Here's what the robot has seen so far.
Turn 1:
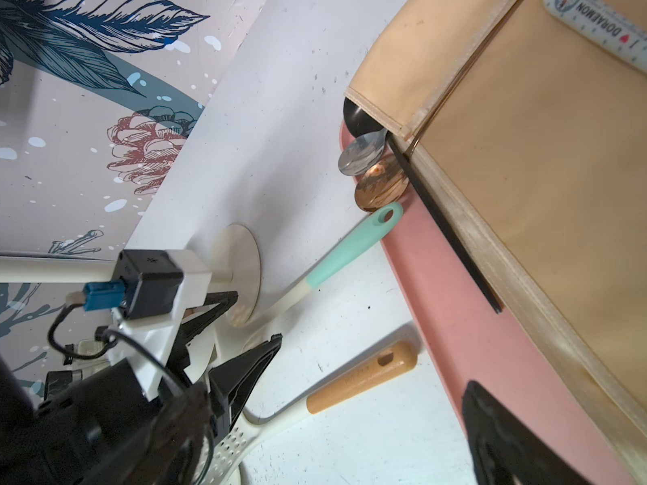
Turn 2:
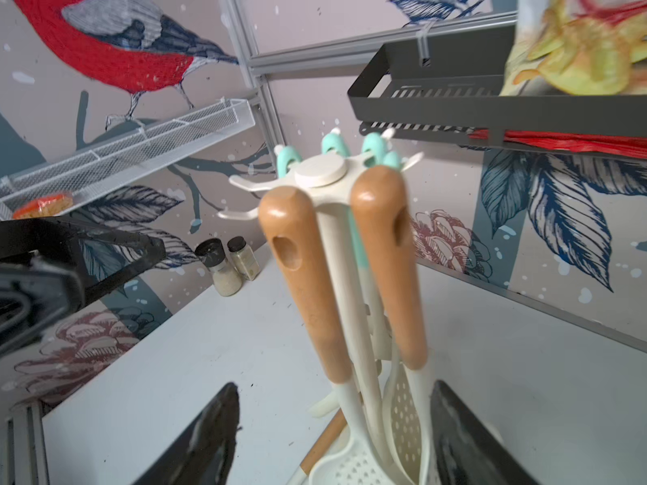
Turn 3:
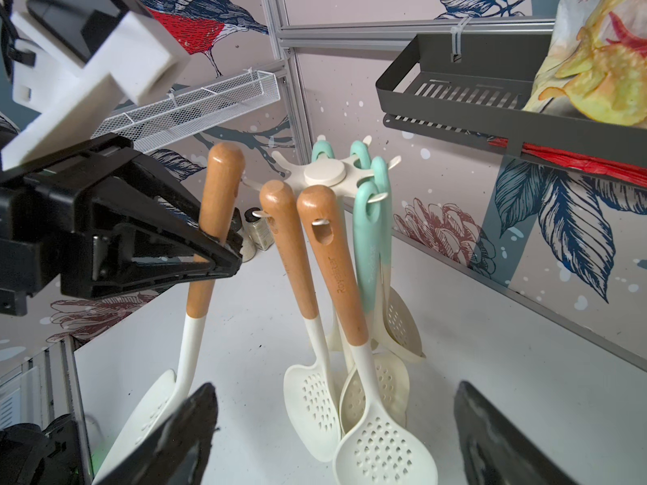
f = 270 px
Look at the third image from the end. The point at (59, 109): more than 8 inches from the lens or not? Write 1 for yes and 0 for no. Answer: 1
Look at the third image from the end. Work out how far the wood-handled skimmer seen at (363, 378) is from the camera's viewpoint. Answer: about 8.8 inches
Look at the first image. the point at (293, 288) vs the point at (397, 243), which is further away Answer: the point at (293, 288)
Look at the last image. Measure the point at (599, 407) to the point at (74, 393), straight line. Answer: about 35.7 inches
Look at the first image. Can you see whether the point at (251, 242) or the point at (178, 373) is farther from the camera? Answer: the point at (251, 242)
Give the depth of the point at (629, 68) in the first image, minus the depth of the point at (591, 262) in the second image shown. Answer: -11.7 inches
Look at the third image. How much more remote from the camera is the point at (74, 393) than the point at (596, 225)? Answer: about 5.0 inches
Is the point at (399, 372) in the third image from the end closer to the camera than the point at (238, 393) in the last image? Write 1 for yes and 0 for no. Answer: 1
